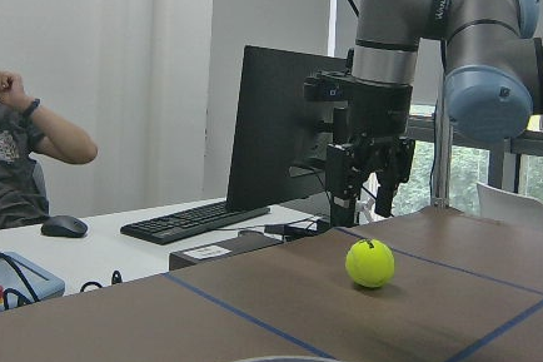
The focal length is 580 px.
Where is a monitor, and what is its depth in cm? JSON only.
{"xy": [283, 130], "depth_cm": 119.1}
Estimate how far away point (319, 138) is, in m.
1.31
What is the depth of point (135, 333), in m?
0.65
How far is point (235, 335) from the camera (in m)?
0.66
